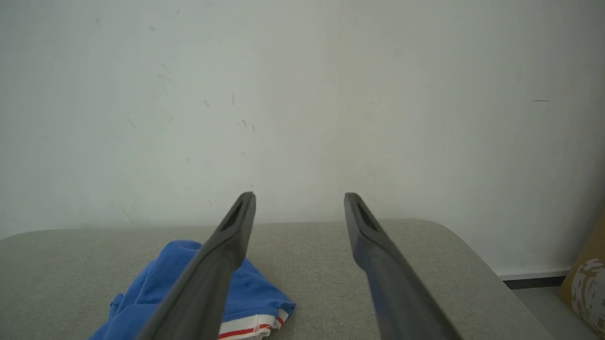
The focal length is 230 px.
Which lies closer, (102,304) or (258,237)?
(102,304)

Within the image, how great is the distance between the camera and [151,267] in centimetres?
28.2

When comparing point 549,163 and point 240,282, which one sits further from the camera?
point 549,163

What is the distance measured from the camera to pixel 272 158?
574mm

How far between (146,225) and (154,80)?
41.6 cm

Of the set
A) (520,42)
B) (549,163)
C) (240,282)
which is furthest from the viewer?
(549,163)

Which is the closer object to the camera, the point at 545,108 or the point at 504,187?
the point at 545,108

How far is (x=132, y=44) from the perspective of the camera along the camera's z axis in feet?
1.627

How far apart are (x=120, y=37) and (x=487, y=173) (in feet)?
2.920

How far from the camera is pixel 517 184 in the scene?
558 mm

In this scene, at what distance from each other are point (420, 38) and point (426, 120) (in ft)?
0.553

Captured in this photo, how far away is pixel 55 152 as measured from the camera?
61.0 cm

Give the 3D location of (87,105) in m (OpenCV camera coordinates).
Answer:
(-0.512, -0.155, 0.553)

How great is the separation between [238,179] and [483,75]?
595 mm

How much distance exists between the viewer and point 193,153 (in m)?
0.583

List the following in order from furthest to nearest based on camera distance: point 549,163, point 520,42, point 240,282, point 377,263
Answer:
point 549,163 → point 520,42 → point 240,282 → point 377,263

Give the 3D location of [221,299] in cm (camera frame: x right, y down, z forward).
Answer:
(-2.4, 4.1, 7.3)

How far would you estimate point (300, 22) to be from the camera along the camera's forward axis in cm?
46.1

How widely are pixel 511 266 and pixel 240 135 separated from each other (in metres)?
0.846

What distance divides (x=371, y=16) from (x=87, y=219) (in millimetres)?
930

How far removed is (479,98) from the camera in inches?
19.31

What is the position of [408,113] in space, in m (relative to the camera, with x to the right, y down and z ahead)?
(0.240, -0.122, 0.513)

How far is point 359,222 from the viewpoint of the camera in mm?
94
